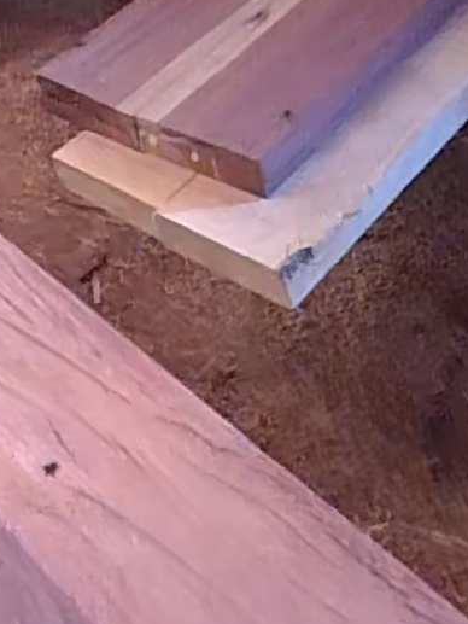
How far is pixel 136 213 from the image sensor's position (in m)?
0.593

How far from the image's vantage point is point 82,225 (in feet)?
3.318

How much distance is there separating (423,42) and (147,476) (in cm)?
40.4

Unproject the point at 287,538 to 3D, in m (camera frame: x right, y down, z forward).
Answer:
(0.024, 0.101, 0.397)

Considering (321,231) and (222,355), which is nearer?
(321,231)

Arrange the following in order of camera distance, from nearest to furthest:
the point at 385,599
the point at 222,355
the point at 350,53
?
the point at 385,599 < the point at 350,53 < the point at 222,355

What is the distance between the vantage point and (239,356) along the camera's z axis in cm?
96.0

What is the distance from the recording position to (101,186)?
0.601m

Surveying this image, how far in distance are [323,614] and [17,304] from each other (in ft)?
0.817

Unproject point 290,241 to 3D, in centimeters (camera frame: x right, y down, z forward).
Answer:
(3.5, -4.4, 53.3)

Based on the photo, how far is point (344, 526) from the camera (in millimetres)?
399

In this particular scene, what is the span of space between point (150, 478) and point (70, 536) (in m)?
0.045

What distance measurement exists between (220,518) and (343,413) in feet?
1.861

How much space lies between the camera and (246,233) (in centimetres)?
55.0

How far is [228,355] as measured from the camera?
3.144 ft

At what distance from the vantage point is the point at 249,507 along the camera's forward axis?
0.409 meters

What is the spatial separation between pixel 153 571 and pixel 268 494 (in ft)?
0.204

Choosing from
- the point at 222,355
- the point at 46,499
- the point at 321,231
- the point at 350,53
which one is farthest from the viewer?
the point at 222,355

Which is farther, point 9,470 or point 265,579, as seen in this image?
point 9,470

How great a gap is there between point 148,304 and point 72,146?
0.373 meters

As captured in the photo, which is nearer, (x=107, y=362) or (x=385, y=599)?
(x=385, y=599)

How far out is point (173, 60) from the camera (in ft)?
2.083

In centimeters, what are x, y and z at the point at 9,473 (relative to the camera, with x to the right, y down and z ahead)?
(-11.2, 8.0, 43.6)
